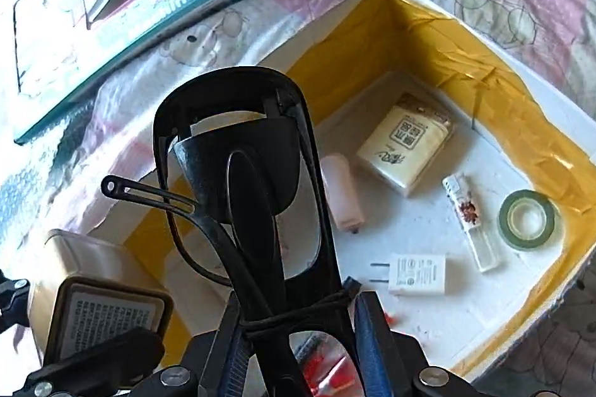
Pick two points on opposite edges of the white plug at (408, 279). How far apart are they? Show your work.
Real size ≈ 3.0 cm
Endpoints: (408, 254), (408, 295)
Size in pixels = 295 - 254 = 41 px
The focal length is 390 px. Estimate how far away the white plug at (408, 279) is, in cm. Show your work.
Distance = focal length * real size / size in pixels = 390 * 3.0 / 41 = 28.5 cm
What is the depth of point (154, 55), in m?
0.41
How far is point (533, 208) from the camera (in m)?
0.27
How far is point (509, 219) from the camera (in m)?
0.27
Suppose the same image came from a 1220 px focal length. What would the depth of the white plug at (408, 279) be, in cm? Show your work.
Distance = focal length * real size / size in pixels = 1220 * 3.0 / 41 = 89.3 cm
